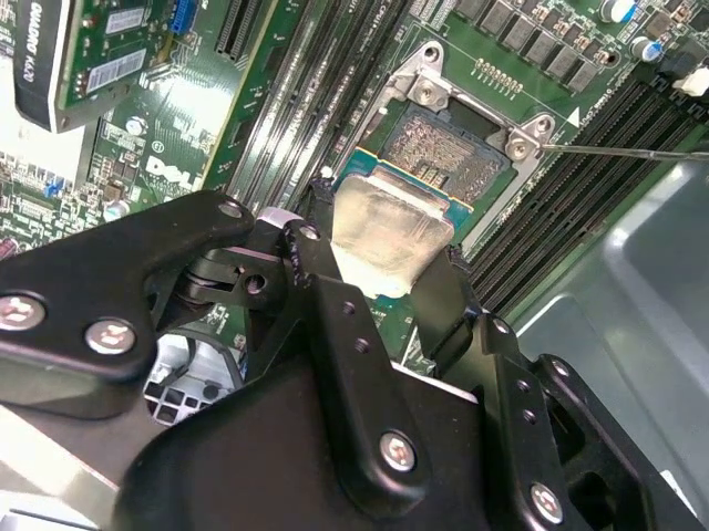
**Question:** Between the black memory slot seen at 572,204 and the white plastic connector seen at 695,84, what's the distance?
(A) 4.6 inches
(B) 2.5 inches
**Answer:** (B)

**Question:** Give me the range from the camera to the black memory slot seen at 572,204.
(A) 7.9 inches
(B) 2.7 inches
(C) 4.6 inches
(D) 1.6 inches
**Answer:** (A)

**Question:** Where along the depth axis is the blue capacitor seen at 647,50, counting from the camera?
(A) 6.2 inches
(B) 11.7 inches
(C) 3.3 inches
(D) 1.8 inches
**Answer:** (A)

